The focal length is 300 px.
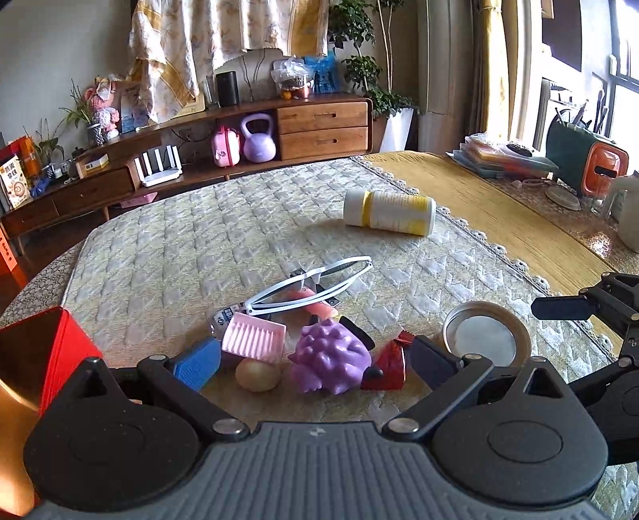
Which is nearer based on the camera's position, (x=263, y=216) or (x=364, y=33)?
(x=263, y=216)

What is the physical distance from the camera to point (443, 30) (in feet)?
3.84

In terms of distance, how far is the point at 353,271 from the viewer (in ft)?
0.97

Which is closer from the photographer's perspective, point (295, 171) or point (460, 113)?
point (295, 171)

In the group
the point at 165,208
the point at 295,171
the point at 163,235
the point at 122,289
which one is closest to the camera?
the point at 122,289

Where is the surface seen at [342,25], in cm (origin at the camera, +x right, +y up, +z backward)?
(14.0, 130.1, -123.0)

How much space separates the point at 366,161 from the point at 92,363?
1.838 feet

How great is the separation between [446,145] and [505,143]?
1.24 meters

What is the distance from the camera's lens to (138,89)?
1282 mm

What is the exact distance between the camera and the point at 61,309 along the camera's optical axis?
17.8 cm

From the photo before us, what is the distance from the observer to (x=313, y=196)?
1.431 ft

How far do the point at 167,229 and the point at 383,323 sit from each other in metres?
0.32

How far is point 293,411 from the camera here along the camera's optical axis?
18.5 centimetres

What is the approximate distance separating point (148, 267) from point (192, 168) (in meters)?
1.48

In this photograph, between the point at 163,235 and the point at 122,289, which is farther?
the point at 163,235

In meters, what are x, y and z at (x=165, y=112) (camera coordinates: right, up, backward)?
(-0.855, 0.868, -1.372)

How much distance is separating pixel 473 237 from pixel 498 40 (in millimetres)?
1579

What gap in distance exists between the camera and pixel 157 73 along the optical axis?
119.1 centimetres

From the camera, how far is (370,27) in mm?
1217

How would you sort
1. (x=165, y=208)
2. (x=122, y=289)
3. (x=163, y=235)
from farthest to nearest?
(x=165, y=208)
(x=163, y=235)
(x=122, y=289)

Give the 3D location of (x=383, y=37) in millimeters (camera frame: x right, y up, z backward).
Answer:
(378, 1296, -1296)

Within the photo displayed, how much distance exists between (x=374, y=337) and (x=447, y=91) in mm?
1717

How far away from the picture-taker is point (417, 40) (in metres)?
1.37
